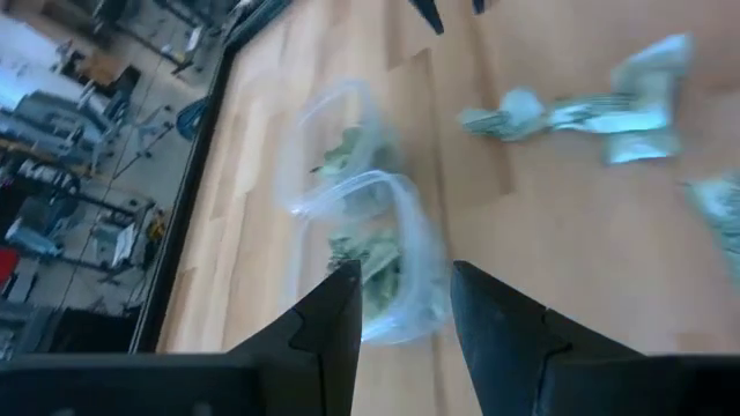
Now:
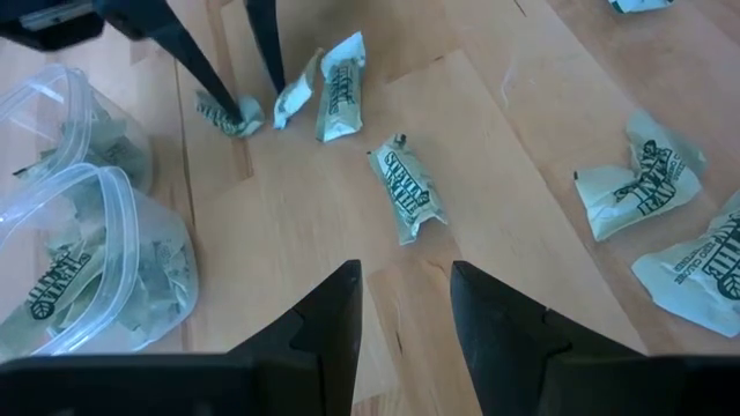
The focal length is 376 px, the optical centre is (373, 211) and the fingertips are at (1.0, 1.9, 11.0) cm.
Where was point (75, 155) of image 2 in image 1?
[362, 160]
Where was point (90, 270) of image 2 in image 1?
[370, 267]
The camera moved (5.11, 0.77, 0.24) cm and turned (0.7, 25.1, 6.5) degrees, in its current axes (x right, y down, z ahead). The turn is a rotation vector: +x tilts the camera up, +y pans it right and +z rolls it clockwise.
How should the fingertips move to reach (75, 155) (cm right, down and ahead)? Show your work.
Match in image 1: (362, 160)
Lens distortion: small
Without the rotation = (362, 160) rotated by (-0.7, -25.1, -6.5) degrees = (177, 171)
Parallax in x = 177 - 75 = 102 px
Pixels from centre = 177 - 373 = -196 px
Depth = (focal length * move right - pixels from centre * move ahead) / parallax = (376 * 5.11 - (-196) * 0.24) / 102 = (1921.36 - (-47.04)) / 102 = 1968.4 / 102 = 19.3 cm
Right of the camera ~ -15.5 cm
Down from the camera ~ -2.9 cm
Offset = (right, down, depth) - fingertips = (-15.5, -2.9, 19.3) - (1.0, 1.9, 11.0) = (-16.5, -4.8, 8.3) cm
Between the fingers? no
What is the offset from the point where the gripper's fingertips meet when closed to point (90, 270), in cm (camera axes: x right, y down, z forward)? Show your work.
Match in image 1: (370, 267)
Lens distortion: small
Without the rotation = (370, 267) rotated by (-0.7, -25.1, -6.5) degrees = (201, 288)
Parallax in x = 201 - 90 = 111 px
Pixels from centre = 201 - 373 = -172 px
Depth = (focal length * move right - pixels from centre * move ahead) / parallax = (376 * 5.11 - (-172) * 0.24) / 111 = (1921.36 - (-41.28)) / 111 = 1962.64 / 111 = 17.7 cm
Right of the camera ~ -13.5 cm
Down from the camera ~ 2.8 cm
Offset = (right, down, depth) - fingertips = (-13.5, 2.8, 17.7) - (1.0, 1.9, 11.0) = (-14.5, 0.9, 6.7) cm
Between the fingers? no
